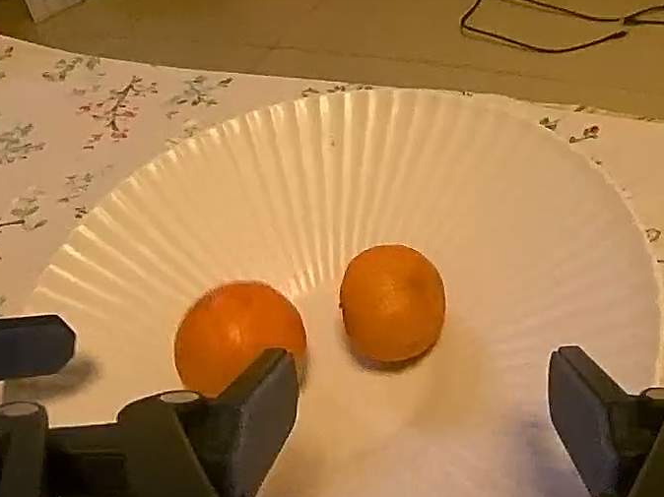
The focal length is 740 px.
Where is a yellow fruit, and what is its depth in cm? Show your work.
Pixel: (391, 289)
Endpoints: (392, 244), (392, 362)
Size in pixels = 362 − 244 = 118 px
Physical size ≈ 3.8 cm
Distance from the camera = focal length × physical size / size in pixels = 740 × 3.8 / 118 = 23.8 cm
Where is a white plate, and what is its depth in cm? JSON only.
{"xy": [440, 459], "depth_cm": 20.4}
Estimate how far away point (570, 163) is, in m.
0.247
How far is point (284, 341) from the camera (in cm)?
21.5
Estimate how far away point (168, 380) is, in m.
0.237
